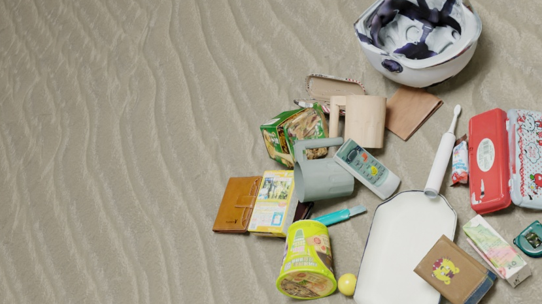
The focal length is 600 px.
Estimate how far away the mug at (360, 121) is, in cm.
122.6
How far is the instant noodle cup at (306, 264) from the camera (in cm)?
113.2
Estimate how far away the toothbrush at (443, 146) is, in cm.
114.1
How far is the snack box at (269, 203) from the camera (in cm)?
123.5
